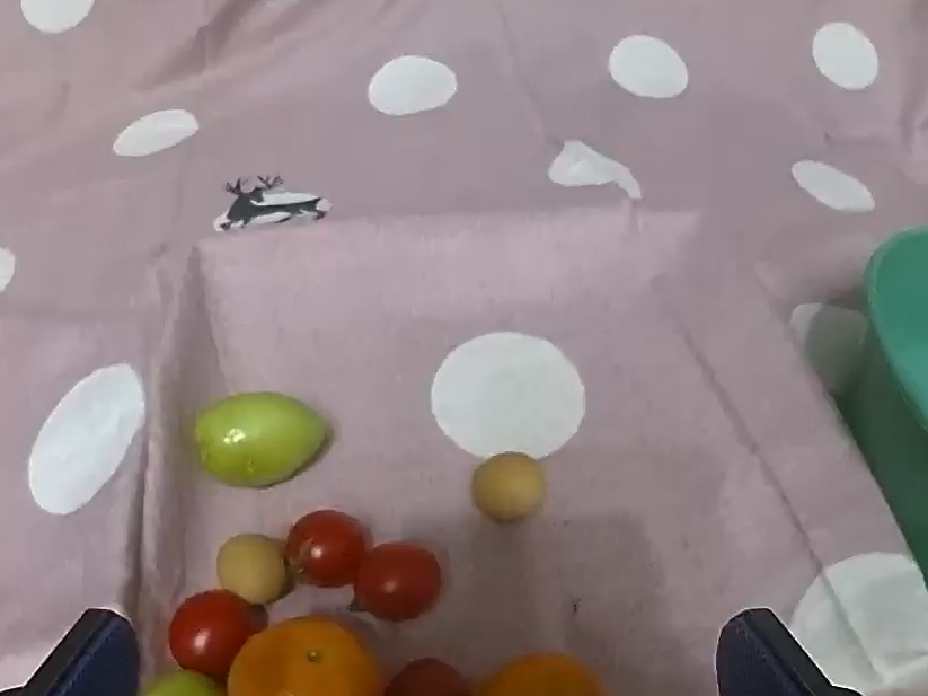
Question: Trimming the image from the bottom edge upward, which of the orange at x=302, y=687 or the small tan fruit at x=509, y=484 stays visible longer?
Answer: The small tan fruit.

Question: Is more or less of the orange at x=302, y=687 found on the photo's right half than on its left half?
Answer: Less.

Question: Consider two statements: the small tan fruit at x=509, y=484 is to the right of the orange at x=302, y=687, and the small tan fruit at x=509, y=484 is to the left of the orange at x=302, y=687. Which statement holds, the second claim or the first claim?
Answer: The first claim.

